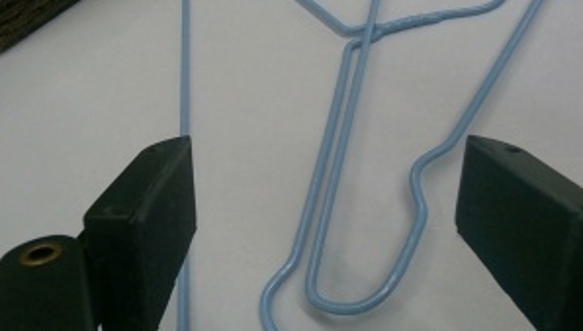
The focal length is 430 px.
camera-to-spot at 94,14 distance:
31.9 cm.
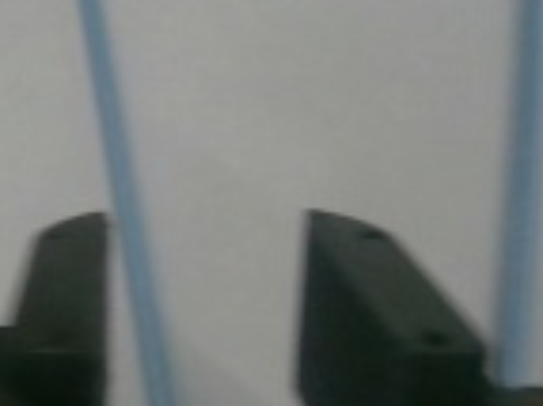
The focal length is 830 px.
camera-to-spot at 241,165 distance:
17.5 cm.
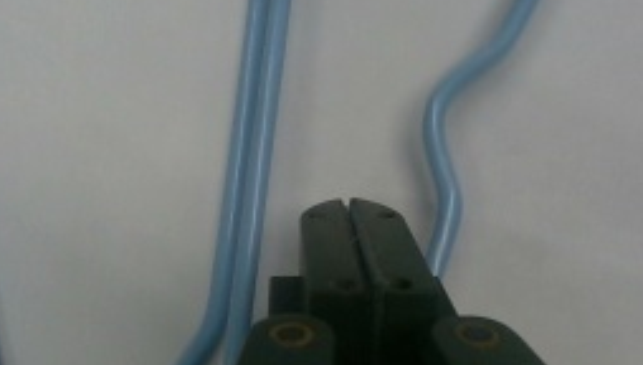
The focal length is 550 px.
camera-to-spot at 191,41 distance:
12.9 cm.
